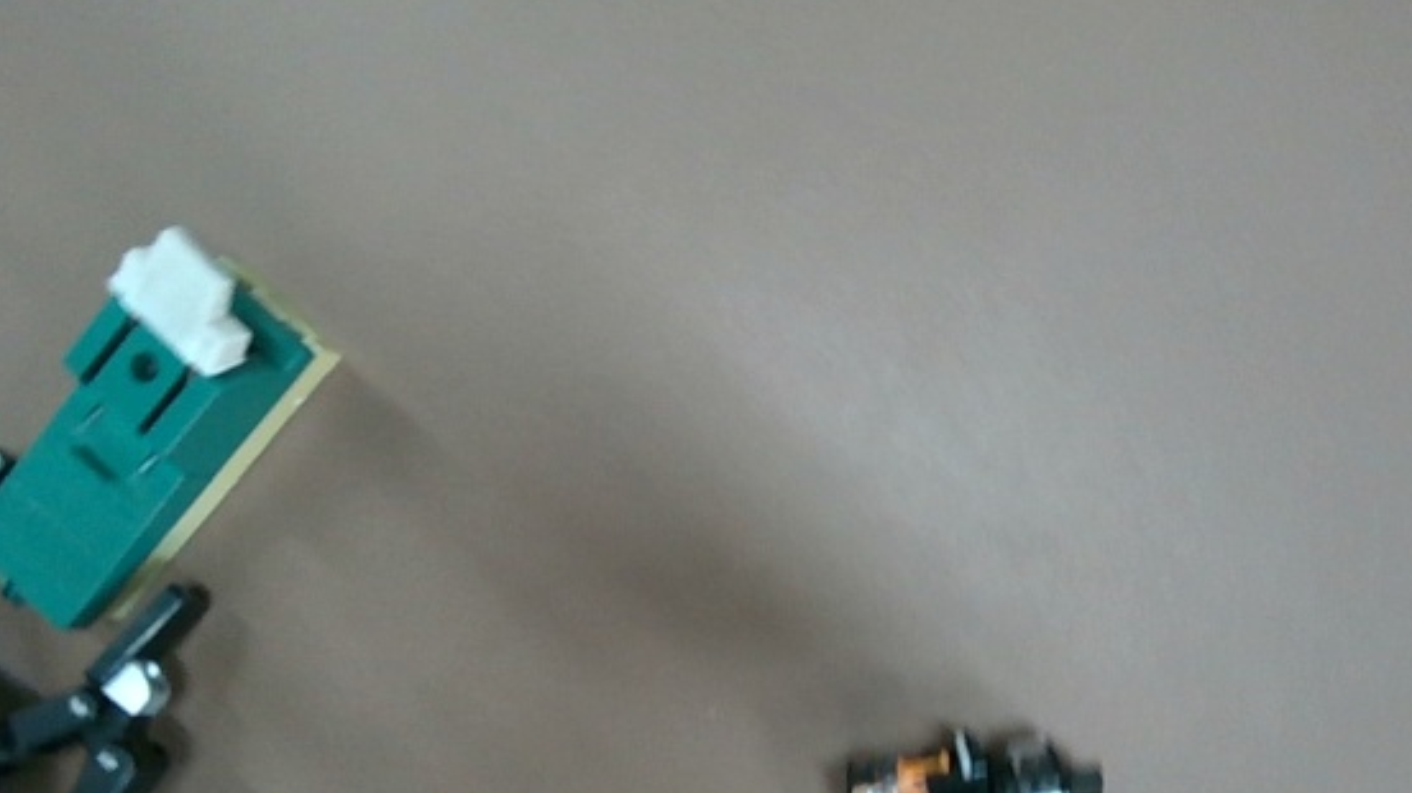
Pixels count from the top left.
Query: What would the ribbed green rectangular load switch measure tip to tip in cm?
Result: 12.3
